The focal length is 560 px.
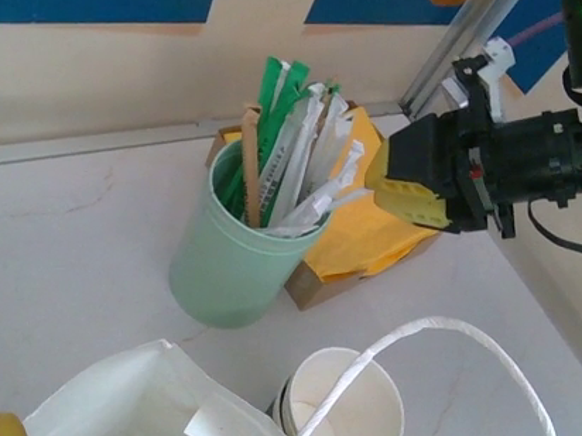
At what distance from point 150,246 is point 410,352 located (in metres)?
0.29

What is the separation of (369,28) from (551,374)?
478 mm

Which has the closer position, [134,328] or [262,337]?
[134,328]

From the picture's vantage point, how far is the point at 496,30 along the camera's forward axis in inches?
30.15

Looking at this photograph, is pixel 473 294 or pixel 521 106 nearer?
pixel 473 294

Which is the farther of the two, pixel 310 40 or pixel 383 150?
pixel 310 40

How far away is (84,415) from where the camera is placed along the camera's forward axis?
21.7cm

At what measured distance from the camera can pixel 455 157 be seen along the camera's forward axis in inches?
14.69

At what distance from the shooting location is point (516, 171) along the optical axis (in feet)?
1.18

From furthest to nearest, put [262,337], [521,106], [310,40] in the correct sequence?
[521,106] → [310,40] → [262,337]

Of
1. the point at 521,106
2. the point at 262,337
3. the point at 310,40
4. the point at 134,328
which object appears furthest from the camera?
the point at 521,106

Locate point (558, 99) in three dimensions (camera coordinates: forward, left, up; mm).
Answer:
(714, -345, 153)

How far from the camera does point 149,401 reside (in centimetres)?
26.9

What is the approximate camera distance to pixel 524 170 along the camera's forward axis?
35.6 cm

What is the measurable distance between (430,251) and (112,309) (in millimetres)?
389

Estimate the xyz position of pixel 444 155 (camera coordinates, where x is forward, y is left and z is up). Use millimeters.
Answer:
(382, -105, 42)

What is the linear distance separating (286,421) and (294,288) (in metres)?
0.20

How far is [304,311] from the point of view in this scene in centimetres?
57.2

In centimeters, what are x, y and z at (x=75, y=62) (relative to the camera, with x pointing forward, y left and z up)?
(54.3, 20.9, 15.0)

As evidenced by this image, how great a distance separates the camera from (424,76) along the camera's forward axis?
84.7 cm

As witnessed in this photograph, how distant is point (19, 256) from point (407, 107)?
2.019 feet

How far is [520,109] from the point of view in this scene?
0.76 metres

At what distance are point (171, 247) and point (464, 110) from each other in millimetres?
316
